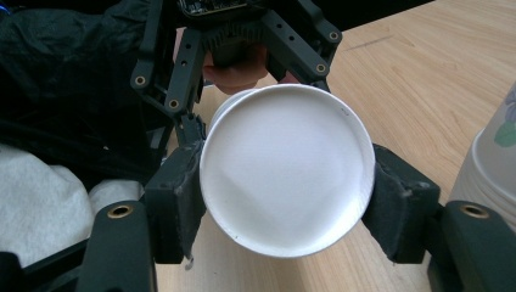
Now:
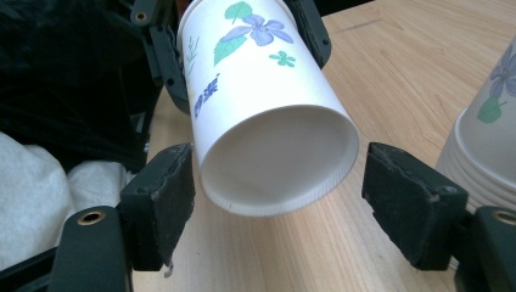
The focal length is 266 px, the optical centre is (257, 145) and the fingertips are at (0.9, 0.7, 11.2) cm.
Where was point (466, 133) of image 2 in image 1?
[483, 154]
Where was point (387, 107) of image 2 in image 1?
[401, 124]
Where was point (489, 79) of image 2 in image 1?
[505, 104]
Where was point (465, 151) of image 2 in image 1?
[482, 171]
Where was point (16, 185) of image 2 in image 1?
[42, 204]
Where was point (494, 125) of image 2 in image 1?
[511, 150]
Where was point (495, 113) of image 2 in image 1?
[512, 138]
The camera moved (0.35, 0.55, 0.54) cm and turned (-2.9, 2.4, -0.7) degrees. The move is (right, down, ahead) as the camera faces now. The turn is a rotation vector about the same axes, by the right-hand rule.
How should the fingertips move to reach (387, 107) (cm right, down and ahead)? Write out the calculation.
Same point in image 1: (401, 124)
Lens distortion: small
With the camera's turn undone = (401, 124) rotated by (2.9, -2.4, 0.7) degrees = (388, 113)
Parallax in y = 113 - 107 = 6 px, too small to triangulate
Estimated depth ~ 30.2 cm
Right of the camera ~ 14.9 cm
Down from the camera ~ -4.4 cm
Offset = (right, down, depth) - fingertips = (14.9, -4.4, 30.2) - (0.9, 0.7, 11.2) = (14.0, -5.1, 19.0) cm
Between the fingers? no
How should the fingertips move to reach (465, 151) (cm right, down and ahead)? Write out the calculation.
Same point in image 1: (482, 171)
Lens distortion: small
With the camera's turn undone = (482, 171) rotated by (2.9, -2.4, 0.7) degrees = (462, 159)
Parallax in y = 159 - 151 = 8 px, too small to triangulate
Estimated depth ~ 13.3 cm
Right of the camera = (x - centre x) * depth / focal length = (465 - 257) * 13.3 / 266 = 10.4 cm
Down from the camera = (y - centre y) * depth / focal length = (151 - 145) * 13.3 / 266 = 0.3 cm
Offset = (right, down, depth) - fingertips = (10.4, 0.3, 13.3) - (0.9, 0.7, 11.2) = (9.5, -0.4, 2.1) cm
Between the fingers? no
